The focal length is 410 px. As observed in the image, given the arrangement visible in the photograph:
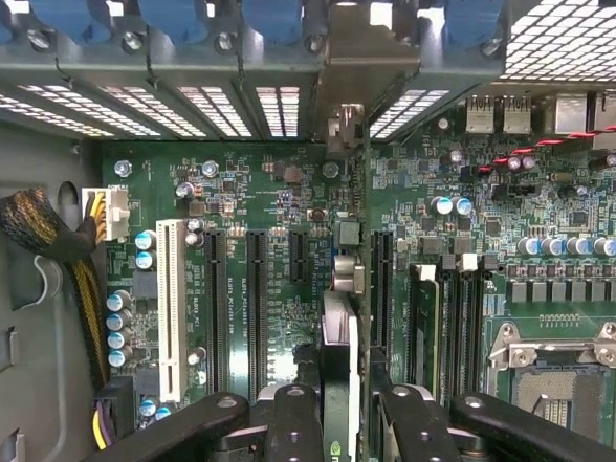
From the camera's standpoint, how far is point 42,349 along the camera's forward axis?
166 millimetres

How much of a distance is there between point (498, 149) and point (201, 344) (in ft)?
0.578

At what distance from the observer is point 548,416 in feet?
0.696

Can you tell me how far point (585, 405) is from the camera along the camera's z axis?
213 mm

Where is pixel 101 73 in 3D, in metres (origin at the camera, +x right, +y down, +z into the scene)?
(-0.048, -0.037, 0.096)

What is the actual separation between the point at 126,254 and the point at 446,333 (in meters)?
0.164

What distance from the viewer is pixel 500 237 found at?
8.14 inches

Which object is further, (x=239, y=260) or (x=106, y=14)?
(x=239, y=260)

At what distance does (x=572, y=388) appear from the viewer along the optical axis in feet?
0.695

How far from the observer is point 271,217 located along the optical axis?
0.667 ft

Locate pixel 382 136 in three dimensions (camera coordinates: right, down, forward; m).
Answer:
(0.034, -0.043, 0.187)

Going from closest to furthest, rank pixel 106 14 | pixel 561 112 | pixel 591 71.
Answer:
pixel 106 14, pixel 591 71, pixel 561 112

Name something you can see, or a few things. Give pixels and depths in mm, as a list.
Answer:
- blue retainer clips [265, 3]: 79 mm
- motherboard [287, 196]: 203 mm
- gpu [339, 366]: 126 mm

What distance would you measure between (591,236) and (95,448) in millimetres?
272

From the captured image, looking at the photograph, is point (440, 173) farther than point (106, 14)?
Yes

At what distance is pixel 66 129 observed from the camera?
0.540ft

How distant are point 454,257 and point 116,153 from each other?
16.8 centimetres

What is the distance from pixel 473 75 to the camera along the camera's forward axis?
0.318 ft
